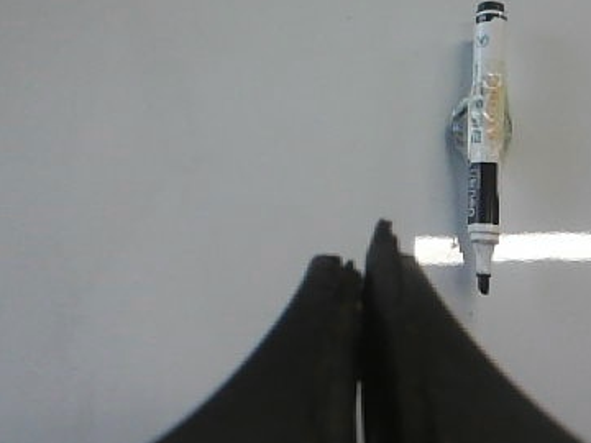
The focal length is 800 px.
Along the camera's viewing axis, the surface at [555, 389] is 0.363 m out.
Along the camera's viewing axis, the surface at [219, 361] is 0.374 m out.
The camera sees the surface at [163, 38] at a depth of 0.396 m.
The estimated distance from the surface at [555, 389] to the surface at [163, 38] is 0.247 m.
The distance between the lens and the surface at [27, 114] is 0.395 m.
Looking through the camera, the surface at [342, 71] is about 0.388 m away.
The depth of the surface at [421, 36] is 0.388 m.
